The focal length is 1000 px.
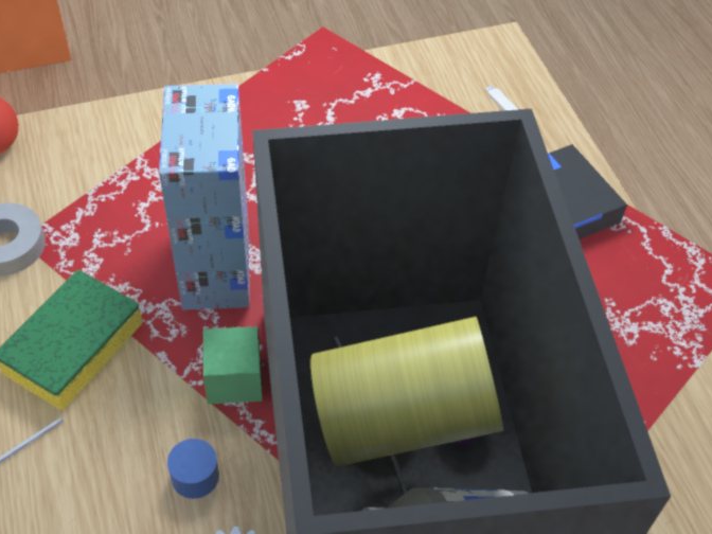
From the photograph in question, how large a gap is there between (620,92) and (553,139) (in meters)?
1.190

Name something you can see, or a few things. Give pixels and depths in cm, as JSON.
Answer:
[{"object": "mug", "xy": [405, 392], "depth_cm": 64.2}, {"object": "block", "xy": [232, 365], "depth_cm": 78.6}]

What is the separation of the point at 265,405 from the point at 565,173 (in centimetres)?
36.2

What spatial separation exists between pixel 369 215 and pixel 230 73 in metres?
1.431

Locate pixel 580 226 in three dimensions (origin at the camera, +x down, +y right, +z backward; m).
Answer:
(-0.037, 0.202, -0.917)

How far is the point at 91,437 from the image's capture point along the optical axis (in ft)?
2.600

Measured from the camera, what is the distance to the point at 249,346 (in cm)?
79.7

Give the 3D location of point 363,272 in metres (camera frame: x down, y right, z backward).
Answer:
(0.005, 0.007, -0.831)

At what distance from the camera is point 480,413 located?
64.3 centimetres

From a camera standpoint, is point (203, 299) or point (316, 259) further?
point (203, 299)

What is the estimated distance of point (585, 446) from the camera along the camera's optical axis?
0.641 meters

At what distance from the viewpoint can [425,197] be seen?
2.517 ft

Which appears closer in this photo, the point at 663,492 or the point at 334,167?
the point at 663,492

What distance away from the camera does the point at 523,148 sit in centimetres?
71.6

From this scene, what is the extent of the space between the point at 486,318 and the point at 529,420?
128mm

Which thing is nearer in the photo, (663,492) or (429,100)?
(663,492)

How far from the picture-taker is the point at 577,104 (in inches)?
82.78

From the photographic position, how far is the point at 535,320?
2.377ft
